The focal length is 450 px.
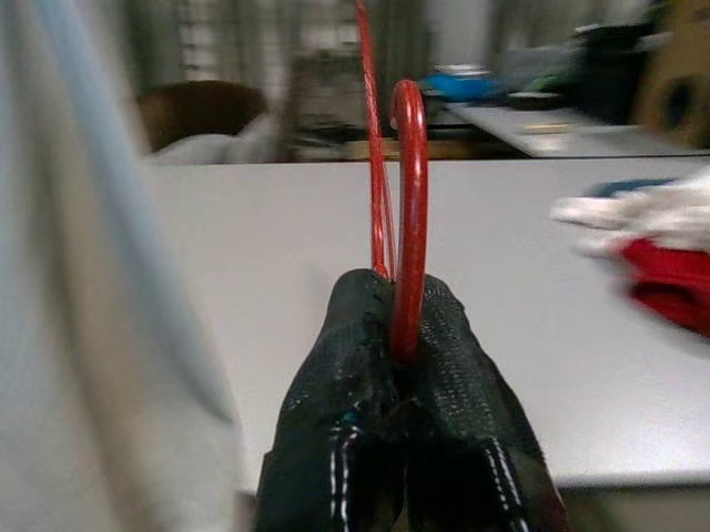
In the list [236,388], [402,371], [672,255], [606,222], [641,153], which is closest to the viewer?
[402,371]

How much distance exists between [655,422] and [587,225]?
0.335 metres

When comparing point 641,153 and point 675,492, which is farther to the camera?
point 641,153

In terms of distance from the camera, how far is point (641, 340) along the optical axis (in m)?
0.357

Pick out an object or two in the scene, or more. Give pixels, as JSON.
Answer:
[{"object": "thin red wire hanger", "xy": [411, 200]}]

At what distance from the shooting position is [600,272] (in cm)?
45.7

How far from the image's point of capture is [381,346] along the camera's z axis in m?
0.065

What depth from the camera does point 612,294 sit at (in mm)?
419

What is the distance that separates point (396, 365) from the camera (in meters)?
0.065

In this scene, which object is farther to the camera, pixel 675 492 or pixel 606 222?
pixel 606 222

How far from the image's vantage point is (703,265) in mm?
382

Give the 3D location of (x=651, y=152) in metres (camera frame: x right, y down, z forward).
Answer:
(0.600, -0.221, 0.901)

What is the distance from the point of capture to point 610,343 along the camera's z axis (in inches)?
13.95

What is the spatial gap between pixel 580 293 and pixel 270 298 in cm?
28.9

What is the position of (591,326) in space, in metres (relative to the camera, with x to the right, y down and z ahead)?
(0.199, 0.052, 0.374)

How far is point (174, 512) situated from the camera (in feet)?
0.757

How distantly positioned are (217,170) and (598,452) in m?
0.780

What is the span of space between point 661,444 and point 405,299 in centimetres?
28.8
